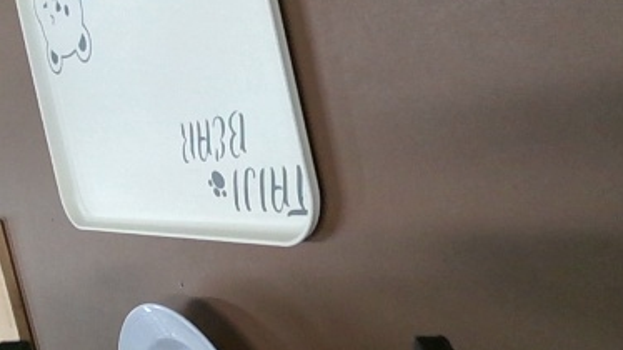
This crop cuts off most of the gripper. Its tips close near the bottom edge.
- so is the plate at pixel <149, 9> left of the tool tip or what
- yes
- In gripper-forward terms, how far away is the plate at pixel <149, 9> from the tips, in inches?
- roughly 13.0 in
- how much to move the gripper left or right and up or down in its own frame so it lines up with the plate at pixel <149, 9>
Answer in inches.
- left 3.0 in, then up 3.9 in
